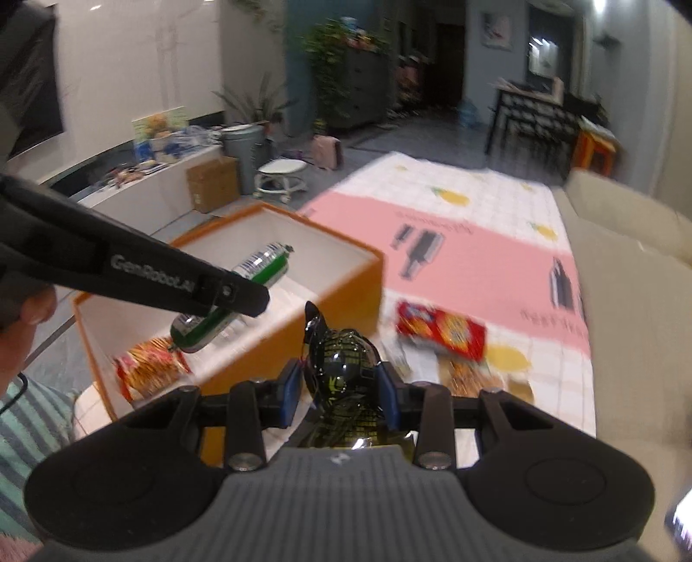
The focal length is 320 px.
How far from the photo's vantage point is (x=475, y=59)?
3.570 meters

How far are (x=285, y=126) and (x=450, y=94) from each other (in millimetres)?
3690

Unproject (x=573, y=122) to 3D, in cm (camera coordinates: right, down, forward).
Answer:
(230.9, -169.0, 225.4)

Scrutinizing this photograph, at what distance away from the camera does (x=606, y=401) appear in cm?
30.0

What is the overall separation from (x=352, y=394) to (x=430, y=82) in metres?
6.123

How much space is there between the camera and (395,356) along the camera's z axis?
0.373 meters

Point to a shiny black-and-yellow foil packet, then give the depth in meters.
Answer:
(341, 368), 0.127 meters

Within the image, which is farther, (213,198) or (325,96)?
(325,96)

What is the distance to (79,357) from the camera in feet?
2.810

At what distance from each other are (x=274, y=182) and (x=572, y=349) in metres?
1.755

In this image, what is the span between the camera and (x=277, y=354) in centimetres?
25.8

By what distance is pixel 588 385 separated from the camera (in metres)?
0.314

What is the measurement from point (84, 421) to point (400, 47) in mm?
5697

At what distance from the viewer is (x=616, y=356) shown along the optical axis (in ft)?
1.156

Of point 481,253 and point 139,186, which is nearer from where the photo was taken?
point 481,253

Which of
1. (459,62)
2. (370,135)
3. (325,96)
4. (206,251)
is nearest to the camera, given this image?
(206,251)

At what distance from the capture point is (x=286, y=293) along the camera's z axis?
46.2cm

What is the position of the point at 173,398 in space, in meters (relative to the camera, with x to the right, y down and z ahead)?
(-0.048, 0.030, 0.080)
